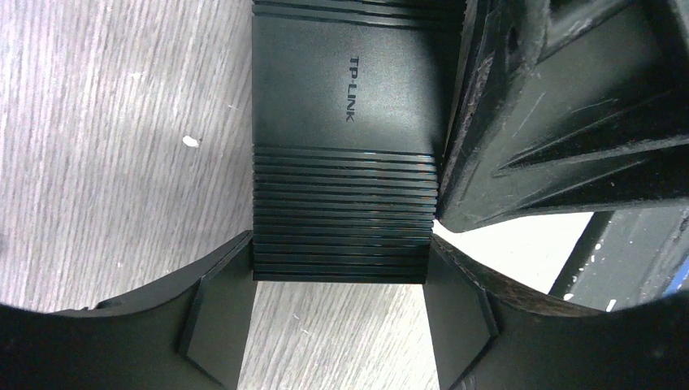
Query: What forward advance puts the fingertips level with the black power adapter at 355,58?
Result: About 2.1 cm.
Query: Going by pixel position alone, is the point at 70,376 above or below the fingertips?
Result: Below.
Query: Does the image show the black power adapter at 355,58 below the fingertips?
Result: No.
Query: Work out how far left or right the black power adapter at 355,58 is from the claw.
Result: 0.7 cm to the right.
